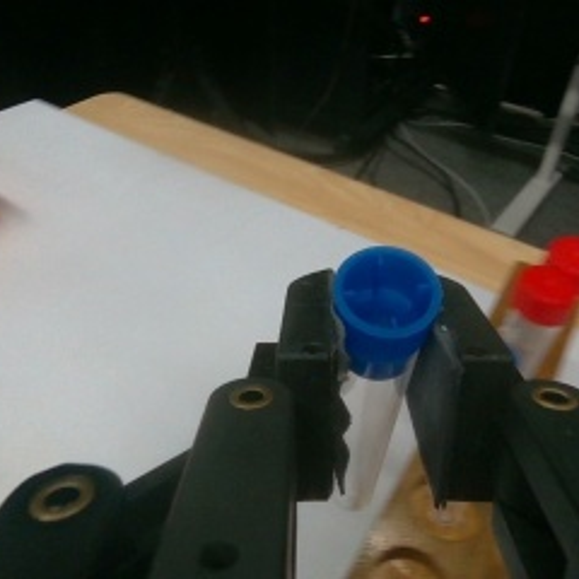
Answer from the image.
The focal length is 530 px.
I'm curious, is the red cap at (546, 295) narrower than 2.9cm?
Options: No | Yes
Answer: Yes
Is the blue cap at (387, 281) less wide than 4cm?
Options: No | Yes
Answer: Yes
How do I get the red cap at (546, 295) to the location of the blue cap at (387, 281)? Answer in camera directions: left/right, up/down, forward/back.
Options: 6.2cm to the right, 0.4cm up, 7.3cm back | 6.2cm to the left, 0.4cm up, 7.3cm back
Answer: 6.2cm to the left, 0.4cm up, 7.3cm back
